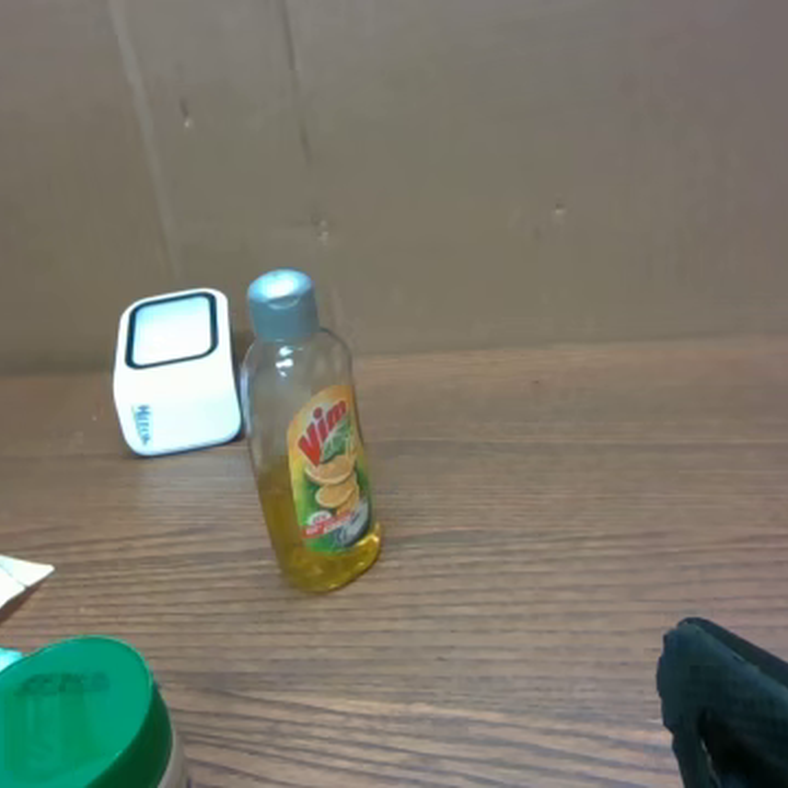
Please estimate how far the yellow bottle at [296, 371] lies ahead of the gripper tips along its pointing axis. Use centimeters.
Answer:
23 cm
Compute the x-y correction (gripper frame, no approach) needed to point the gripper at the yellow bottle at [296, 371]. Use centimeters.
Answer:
Left 1 cm, down 6 cm
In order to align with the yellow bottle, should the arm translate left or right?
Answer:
Left
